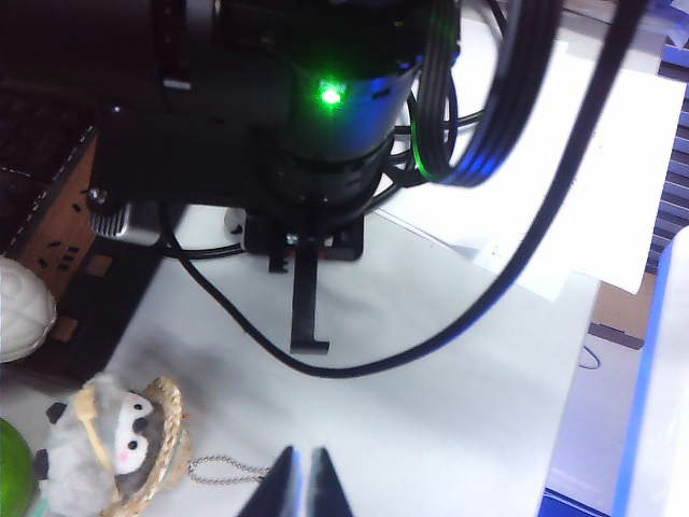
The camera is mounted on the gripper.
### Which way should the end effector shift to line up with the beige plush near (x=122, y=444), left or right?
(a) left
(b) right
a

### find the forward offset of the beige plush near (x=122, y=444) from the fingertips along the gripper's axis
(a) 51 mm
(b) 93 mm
b

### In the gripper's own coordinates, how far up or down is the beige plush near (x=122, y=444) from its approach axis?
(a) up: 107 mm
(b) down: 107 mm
b

